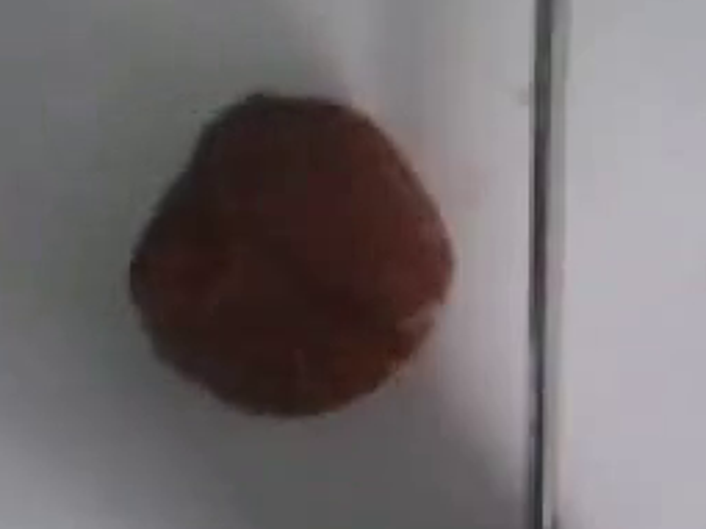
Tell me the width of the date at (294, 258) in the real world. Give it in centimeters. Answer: 2 cm
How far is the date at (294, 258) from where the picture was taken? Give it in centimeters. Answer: 10 cm
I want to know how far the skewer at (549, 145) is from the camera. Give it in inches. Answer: 4 in
